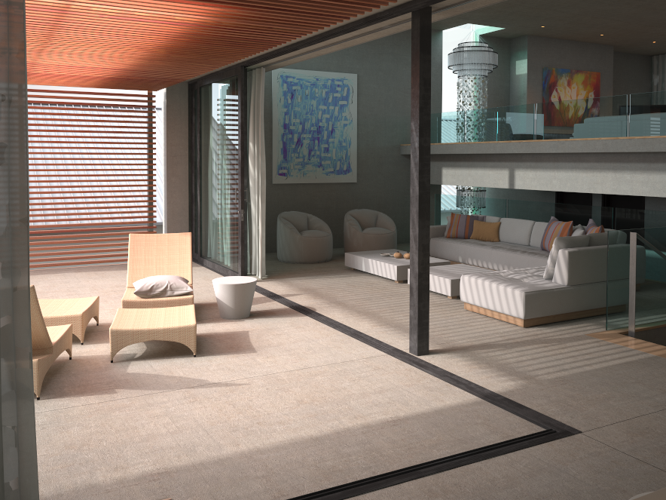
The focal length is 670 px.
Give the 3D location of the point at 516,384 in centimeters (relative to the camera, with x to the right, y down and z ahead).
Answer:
(136, 99, 502)

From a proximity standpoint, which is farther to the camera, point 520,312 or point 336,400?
point 520,312

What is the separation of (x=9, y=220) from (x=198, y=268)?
7.96 metres

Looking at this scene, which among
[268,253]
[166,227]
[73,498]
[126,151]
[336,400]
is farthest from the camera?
[126,151]

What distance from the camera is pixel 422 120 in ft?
18.0

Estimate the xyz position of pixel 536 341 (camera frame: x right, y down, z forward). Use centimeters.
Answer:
(188, 83, 620)

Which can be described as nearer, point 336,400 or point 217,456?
point 217,456

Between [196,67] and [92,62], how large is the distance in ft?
3.83

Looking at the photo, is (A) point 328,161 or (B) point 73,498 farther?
(A) point 328,161

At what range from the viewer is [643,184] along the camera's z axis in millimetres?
8569

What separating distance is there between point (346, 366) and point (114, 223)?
644 centimetres

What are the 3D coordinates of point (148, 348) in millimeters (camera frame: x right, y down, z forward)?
(-1638, 866, 6067)

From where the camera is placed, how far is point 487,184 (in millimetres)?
11267

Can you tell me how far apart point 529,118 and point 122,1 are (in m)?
7.19

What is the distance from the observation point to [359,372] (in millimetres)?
5399

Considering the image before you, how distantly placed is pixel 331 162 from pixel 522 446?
8.82m

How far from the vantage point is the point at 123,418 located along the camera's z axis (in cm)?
449

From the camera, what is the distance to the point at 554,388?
16.2 feet

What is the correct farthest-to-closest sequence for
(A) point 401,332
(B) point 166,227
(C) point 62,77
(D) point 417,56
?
(B) point 166,227, (C) point 62,77, (A) point 401,332, (D) point 417,56

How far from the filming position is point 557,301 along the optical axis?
22.2ft

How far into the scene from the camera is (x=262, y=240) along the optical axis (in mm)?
9354

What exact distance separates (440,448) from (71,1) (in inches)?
151

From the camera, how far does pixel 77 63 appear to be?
24.9 feet
